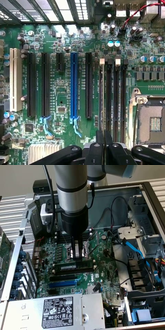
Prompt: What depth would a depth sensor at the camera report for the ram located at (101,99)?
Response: roughly 19.1 centimetres

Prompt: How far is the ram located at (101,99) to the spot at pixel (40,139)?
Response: roughly 10.8 centimetres

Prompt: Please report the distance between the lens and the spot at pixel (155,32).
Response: roughly 18.6 centimetres

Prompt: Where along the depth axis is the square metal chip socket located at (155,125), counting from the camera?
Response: roughly 18.4 centimetres

